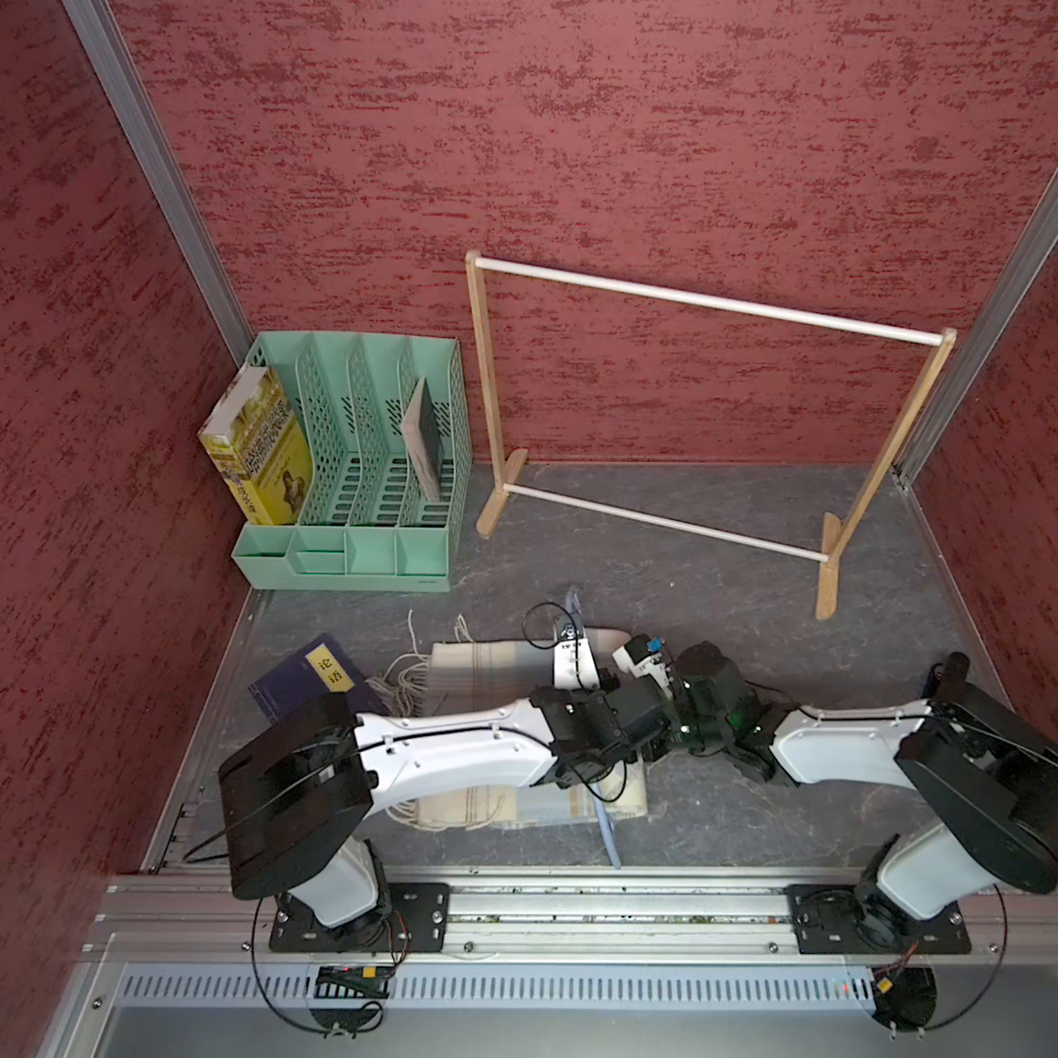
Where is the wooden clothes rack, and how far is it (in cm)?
(508, 464), 122.5 cm
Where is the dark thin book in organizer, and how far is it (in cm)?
(420, 429), 102.8 cm
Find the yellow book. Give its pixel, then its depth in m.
(254, 437), 0.957 m
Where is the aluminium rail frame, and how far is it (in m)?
(550, 964), 0.745 m
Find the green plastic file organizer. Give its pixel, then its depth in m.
(363, 532), 1.021 m
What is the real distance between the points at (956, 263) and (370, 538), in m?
0.993
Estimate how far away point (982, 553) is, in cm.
105.5
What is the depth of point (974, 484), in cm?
107.3
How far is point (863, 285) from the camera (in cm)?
97.9
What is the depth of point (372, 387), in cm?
111.5
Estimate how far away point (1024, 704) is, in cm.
96.7
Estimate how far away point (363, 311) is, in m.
1.021
